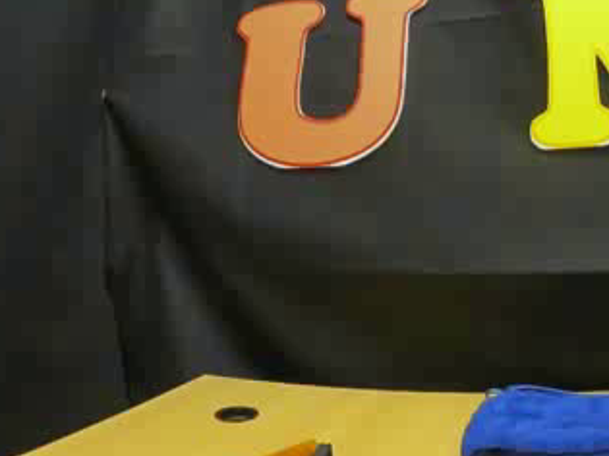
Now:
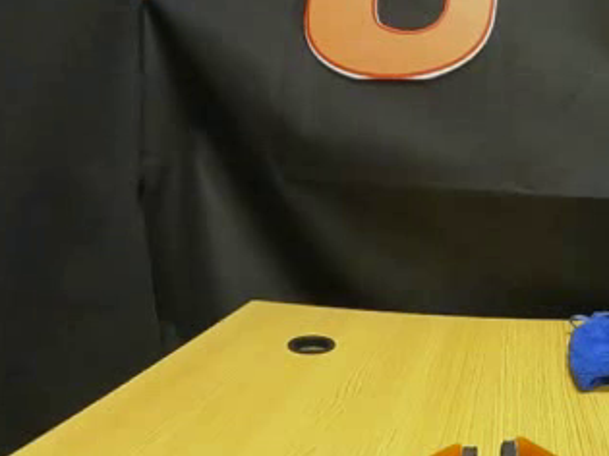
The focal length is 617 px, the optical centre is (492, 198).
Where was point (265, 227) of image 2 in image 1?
[221, 310]
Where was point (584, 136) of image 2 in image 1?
[492, 210]
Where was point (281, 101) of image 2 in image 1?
[219, 193]
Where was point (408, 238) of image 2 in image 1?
[338, 316]
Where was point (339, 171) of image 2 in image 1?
[272, 254]
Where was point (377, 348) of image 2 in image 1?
[295, 418]
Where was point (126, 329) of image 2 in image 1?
[101, 399]
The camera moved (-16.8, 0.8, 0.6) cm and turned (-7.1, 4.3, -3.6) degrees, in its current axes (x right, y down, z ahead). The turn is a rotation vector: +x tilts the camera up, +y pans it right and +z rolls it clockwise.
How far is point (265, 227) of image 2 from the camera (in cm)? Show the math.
Same point in image 1: (221, 310)
Lens distortion: too large to triangulate
Depth by eye ~ 85.0 cm
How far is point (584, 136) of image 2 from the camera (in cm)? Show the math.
Same point in image 1: (492, 210)
Lens distortion: too large to triangulate
Depth by eye ~ 74.8 cm
